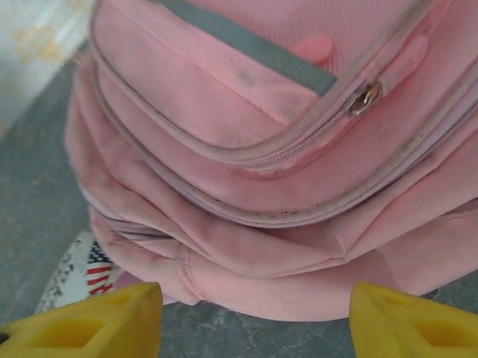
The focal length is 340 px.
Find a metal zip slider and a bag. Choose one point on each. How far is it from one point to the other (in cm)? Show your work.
Metal zip slider: pixel (369, 94), depth ≈ 13.6 cm
Bag: pixel (296, 133), depth ≈ 13.7 cm
Gap in the image plane ≈ 3.3 cm
Depth gap = 13.7 − 13.6 = 0.1 cm
Total distance = √(gap in the image plane² + depth gap²) = √(3.3² + 0.1²) = 3.3 cm
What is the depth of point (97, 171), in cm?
21.6
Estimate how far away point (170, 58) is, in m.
0.177
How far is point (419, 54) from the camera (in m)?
0.141
